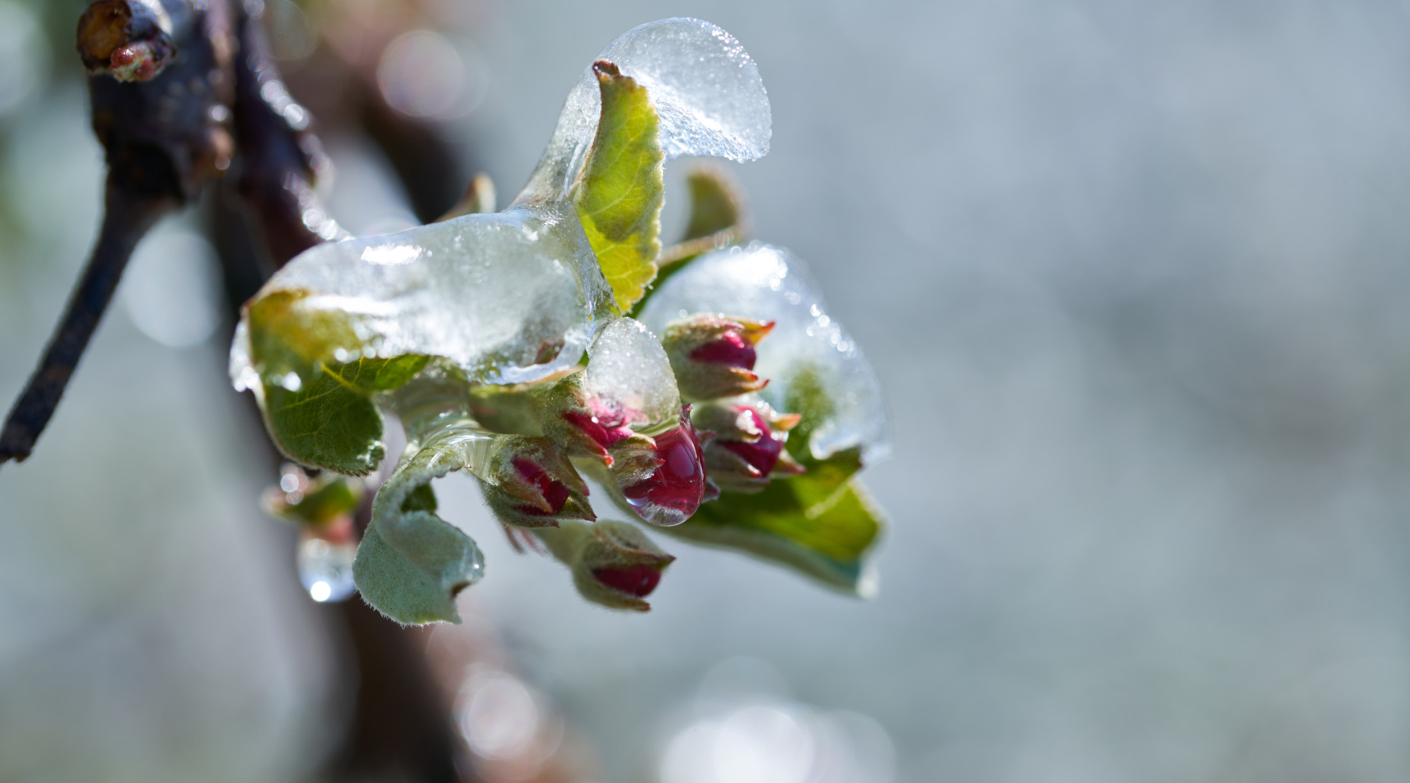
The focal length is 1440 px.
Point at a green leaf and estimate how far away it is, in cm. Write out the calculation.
Pixel: (623, 188)
Opposite edges: (615, 66), (623, 311)
Apparent size = sqrt((623 - 615)**2 + (311 - 66)**2) = 245 px
Physical size ~ 1.7 cm
Depth = focal length * physical size / apparent size = 1440 * 1.7 / 245 = 10.0 cm
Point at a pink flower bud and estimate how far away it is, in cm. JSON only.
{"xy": [610, 560], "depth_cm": 10.4}
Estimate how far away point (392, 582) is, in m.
0.094
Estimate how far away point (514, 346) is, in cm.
8.7
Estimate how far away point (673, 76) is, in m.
0.101
